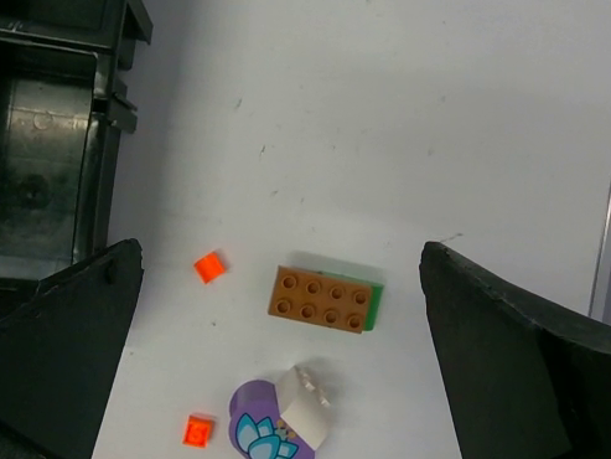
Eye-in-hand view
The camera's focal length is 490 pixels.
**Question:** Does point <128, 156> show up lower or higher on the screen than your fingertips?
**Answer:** Point <128, 156> is higher in the photo.

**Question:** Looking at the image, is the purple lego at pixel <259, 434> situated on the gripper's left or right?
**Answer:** To reach the purple lego at pixel <259, 434>, the hand has to go left.

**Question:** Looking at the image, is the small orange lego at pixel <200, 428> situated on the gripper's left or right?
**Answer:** To reach the small orange lego at pixel <200, 428>, the hand has to go left.

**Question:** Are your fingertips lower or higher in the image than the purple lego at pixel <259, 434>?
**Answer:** The fingertips are higher in the image.

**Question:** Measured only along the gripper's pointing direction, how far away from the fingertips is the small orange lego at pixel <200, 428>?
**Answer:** The gripper's remaining advance to be level with the small orange lego at pixel <200, 428> is 0.006 m.

